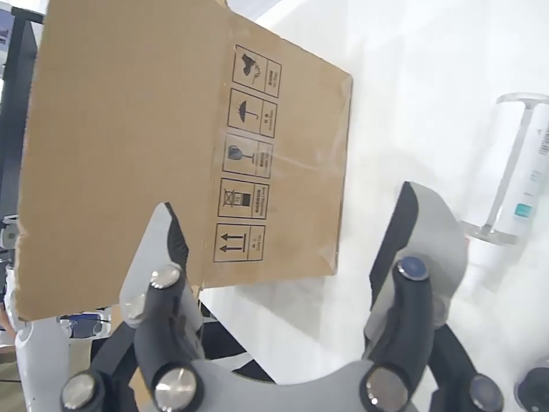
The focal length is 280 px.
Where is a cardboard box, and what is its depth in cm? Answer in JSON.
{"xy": [159, 95], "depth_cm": 20.9}
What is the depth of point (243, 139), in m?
0.26
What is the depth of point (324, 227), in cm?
33.5
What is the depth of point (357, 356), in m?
0.30
